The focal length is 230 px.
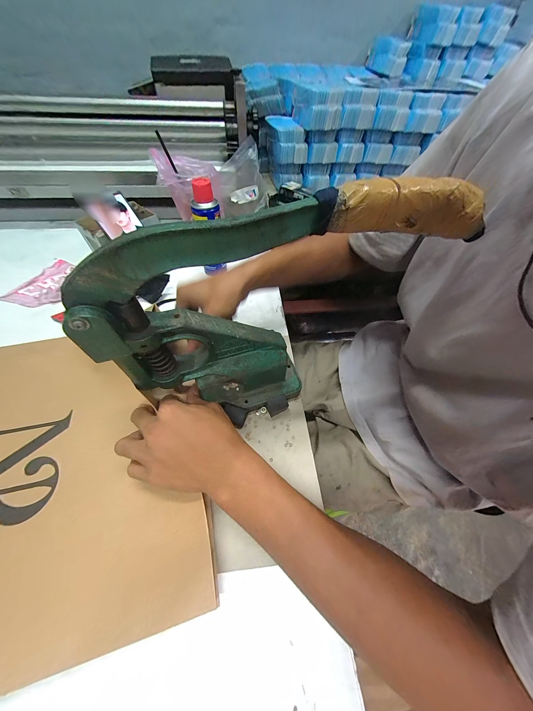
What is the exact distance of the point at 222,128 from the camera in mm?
542

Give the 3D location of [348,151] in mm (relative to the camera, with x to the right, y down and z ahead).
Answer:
(194, -481, 540)

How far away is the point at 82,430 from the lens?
28.6 cm

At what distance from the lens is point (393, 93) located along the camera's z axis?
1.589 feet

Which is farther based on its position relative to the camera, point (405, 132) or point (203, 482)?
point (405, 132)

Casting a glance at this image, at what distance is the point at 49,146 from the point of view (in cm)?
57.4

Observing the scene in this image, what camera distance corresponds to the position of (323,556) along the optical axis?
0.587 ft

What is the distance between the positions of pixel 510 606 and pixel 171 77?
1212mm

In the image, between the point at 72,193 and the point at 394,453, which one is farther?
the point at 72,193

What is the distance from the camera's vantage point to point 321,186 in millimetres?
589

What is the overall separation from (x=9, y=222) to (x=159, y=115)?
1.698ft

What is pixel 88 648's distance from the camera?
177mm

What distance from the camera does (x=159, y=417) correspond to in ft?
0.732

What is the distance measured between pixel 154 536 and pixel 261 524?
0.115 meters

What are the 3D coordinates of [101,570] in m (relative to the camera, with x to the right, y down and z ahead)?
(-0.148, 0.193, 0.206)

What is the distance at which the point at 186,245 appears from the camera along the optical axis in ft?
0.503

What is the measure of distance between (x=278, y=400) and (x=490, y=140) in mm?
332

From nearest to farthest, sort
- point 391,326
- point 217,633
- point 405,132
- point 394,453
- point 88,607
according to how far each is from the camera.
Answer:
1. point 88,607
2. point 217,633
3. point 394,453
4. point 391,326
5. point 405,132

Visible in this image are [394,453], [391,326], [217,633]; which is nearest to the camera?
[217,633]

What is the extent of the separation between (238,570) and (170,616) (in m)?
0.070

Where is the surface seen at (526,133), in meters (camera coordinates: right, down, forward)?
(0.205, -0.175, 0.181)

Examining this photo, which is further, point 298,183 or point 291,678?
point 298,183

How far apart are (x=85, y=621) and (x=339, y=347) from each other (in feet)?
1.651
